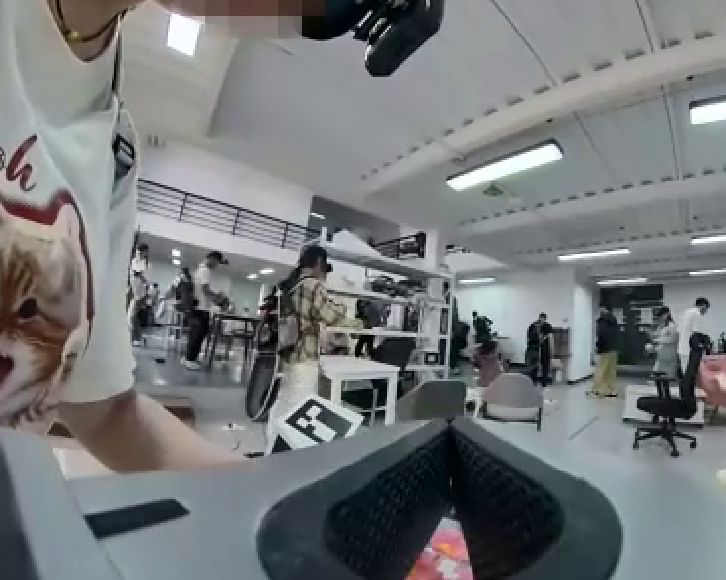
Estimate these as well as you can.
What's the distance from my viewpoint to the surface at <573, 421>?
2.94 metres, roughly.
The surface at <652, 403> is how far from the camera?
Maybe 1.87 metres.
Give me the depth of the surface at <713, 129>.
Depth: 1.18 metres.
